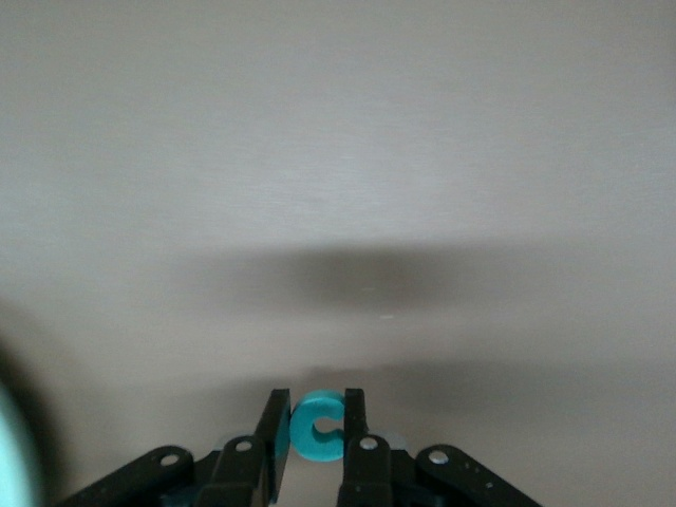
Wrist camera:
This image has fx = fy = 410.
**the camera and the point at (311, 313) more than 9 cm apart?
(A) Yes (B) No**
A

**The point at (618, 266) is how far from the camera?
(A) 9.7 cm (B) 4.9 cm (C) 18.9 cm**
C

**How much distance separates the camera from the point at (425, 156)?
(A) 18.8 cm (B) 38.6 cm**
A

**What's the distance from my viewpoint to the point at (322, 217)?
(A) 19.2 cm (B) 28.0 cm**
A

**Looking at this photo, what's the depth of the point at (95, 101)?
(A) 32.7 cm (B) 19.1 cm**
B

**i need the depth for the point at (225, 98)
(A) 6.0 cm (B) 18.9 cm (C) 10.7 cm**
B

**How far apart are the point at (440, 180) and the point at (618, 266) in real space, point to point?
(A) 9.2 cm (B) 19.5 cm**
A

